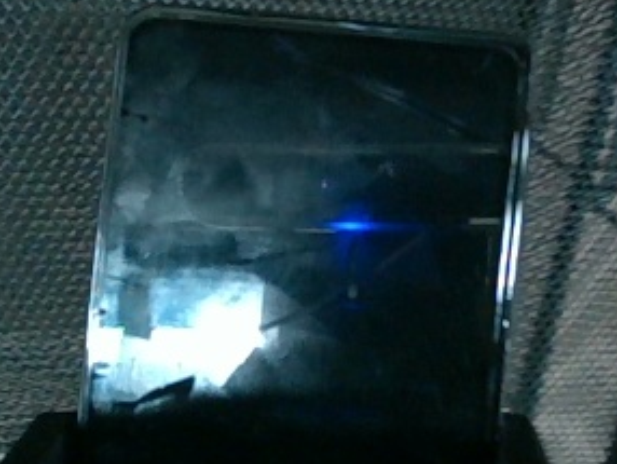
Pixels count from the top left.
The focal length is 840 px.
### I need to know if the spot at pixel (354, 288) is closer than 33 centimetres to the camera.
yes

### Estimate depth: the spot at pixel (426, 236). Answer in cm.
14.6 centimetres

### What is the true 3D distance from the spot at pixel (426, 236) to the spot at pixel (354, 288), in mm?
15 millimetres

